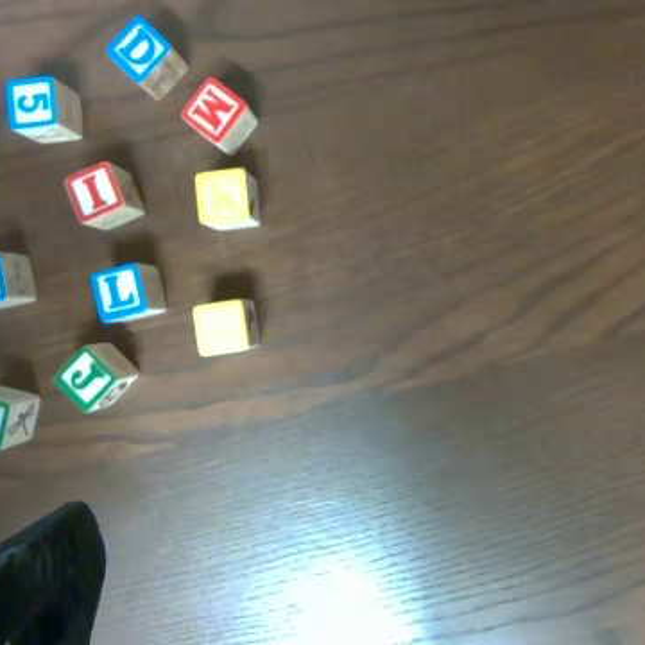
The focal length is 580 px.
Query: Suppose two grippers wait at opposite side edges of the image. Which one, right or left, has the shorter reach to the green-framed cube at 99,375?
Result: left
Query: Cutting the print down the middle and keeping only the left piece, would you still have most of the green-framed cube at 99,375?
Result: yes
